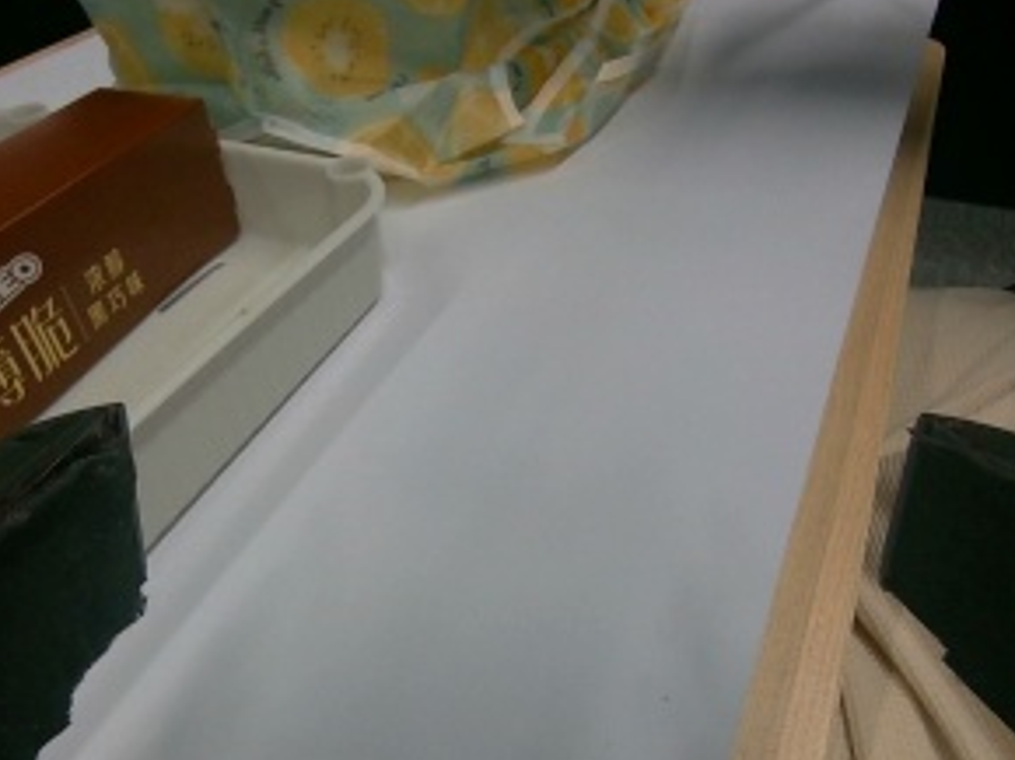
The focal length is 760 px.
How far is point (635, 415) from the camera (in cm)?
21.9
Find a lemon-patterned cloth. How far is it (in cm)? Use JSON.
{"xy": [453, 85], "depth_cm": 32.4}
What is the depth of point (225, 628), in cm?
17.9
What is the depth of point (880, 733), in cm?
15.6
